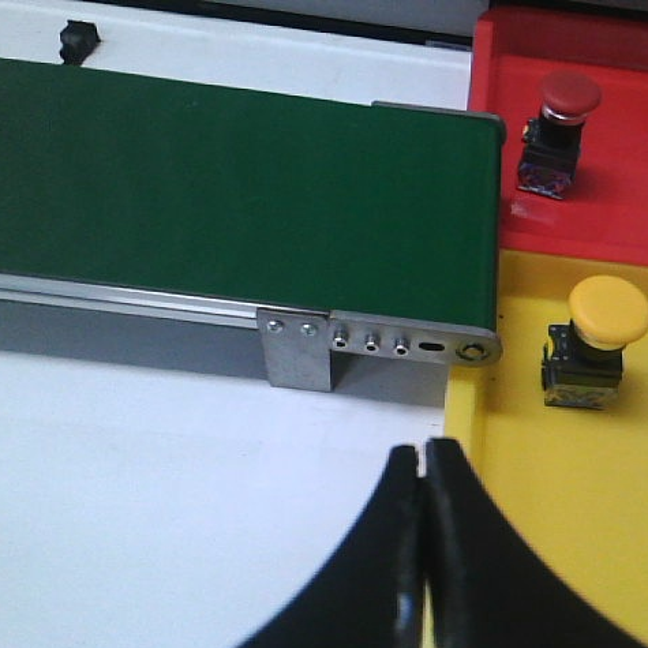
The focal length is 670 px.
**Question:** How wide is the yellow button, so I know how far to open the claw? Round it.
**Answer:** 4 cm

